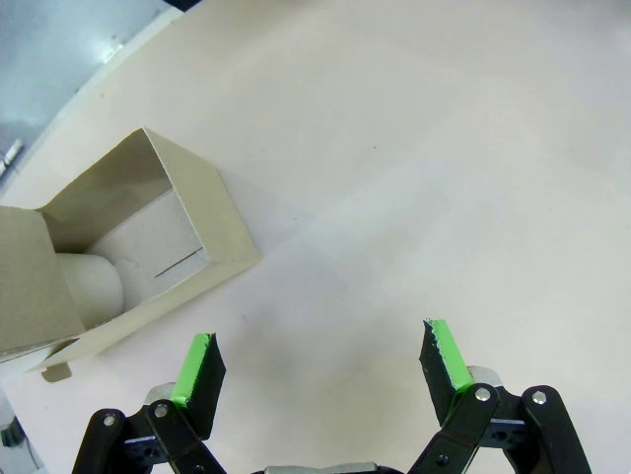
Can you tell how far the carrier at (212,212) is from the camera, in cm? Approximately 20.4 cm
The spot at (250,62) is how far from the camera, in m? Approximately 0.268 m
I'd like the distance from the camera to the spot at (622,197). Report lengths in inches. Approximately 8.5 in
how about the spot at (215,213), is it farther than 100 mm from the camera Yes
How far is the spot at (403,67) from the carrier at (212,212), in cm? Approximately 18.1 cm
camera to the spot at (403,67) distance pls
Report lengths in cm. Approximately 25.0 cm
